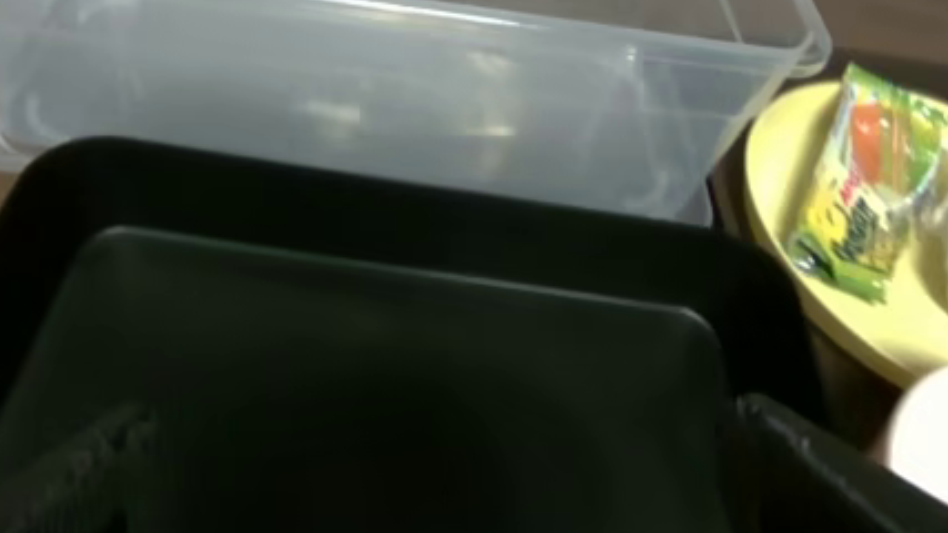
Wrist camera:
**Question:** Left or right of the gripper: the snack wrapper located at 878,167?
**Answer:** Should be right.

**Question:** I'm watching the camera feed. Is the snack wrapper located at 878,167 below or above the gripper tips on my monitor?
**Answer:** In the picture, the snack wrapper located at 878,167 is above the gripper tips.

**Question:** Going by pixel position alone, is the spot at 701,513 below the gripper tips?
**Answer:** Yes.

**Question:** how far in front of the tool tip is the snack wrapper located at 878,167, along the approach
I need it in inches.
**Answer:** The snack wrapper located at 878,167 is 9 in ahead.

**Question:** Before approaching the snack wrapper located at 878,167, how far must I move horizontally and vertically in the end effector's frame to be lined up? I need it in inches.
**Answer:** It's 8 in to the right and 3 in down.

